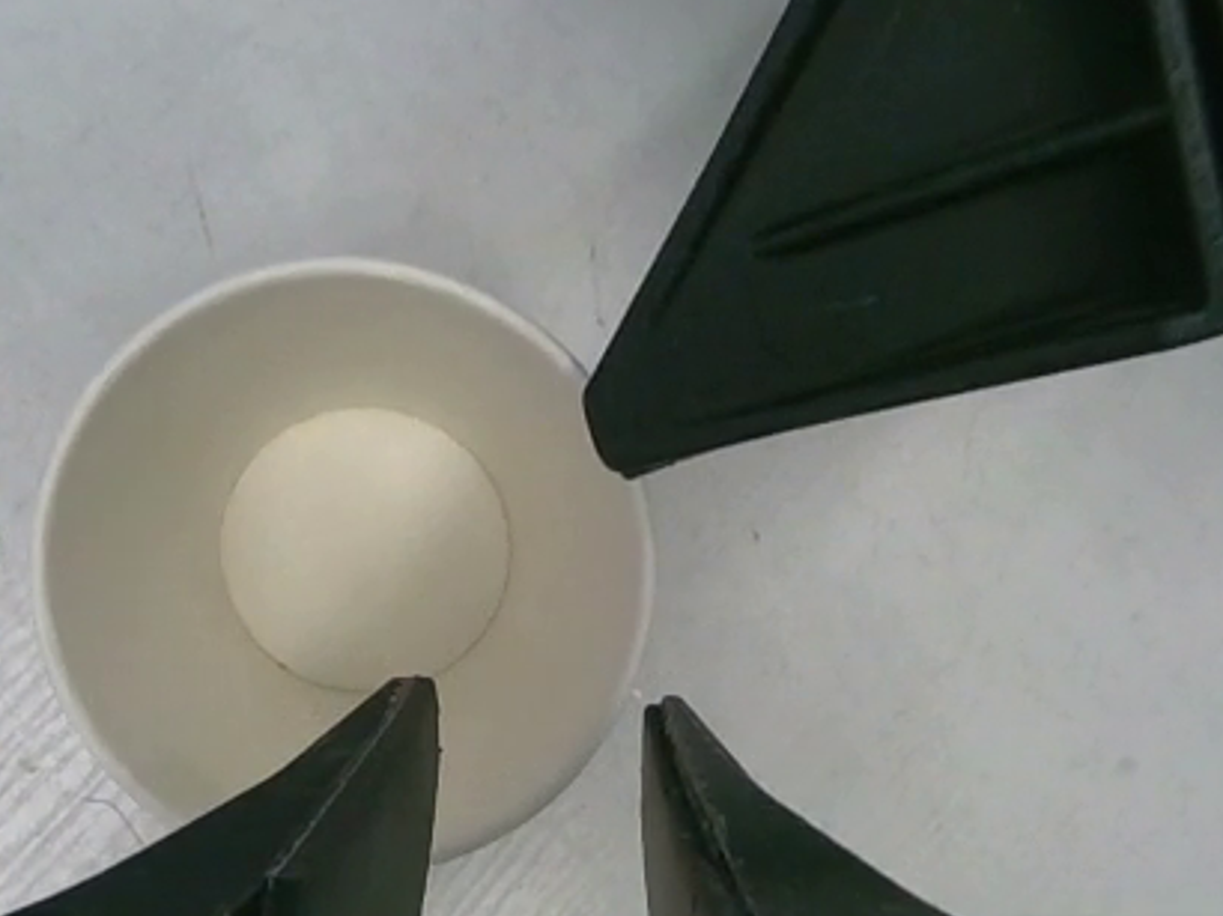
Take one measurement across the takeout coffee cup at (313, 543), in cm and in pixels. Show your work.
Real span ≈ 8.7 cm
Endpoints: (45, 498), (648, 601)
Span in pixels = √((648 - 45)² + (601 - 498)²) = 612 px
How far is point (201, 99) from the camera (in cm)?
28.4
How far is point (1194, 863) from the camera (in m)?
0.339
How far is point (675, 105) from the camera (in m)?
0.315
